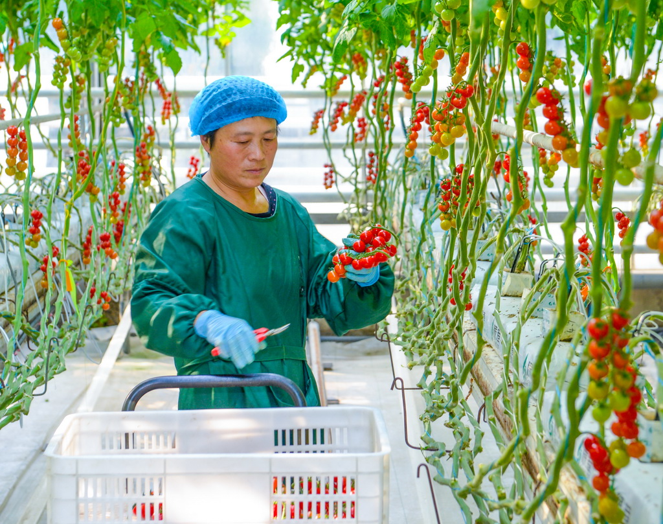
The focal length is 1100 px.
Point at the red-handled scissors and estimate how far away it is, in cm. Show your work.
Location: (258, 335)
Edge pixels: (212, 353), (289, 325)
Size in the image = √((289 - 212)² + (353 - 325)²) = 82 px
Physical size ≈ 18.5 cm
Distance from the camera = focal length · physical size / size in the image = 1100 · 18.5 / 82 = 248.2 cm
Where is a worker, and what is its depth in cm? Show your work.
Location: (243, 259)
Edge pixels: (224, 79), (256, 405)
Size in the image = √((256 - 224)² + (405 - 79)²) = 328 px
Physical size ≈ 81.5 cm
Distance from the camera = focal length · physical size / size in the image = 1100 · 81.5 / 328 = 273.3 cm
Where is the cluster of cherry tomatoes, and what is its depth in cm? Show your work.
Location: (612, 401)
Edge pixels: (612, 311), (614, 520)
Size in the image = √((614 - 612)² + (520 - 311)²) = 209 px
Physical size ≈ 32.1 cm
Distance from the camera = focal length · physical size / size in the image = 1100 · 32.1 / 209 = 168.9 cm
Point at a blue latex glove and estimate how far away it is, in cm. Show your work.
Location: (228, 336)
Edge pixels: (200, 315), (254, 357)
Size in the image = √((254 - 200)² + (357 - 315)²) = 68 px
Physical size ≈ 14.9 cm
Distance from the camera = focal length · physical size / size in the image = 1100 · 14.9 / 68 = 241.0 cm
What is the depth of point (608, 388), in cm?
168.7
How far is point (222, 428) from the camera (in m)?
2.327
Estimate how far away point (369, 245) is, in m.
2.489
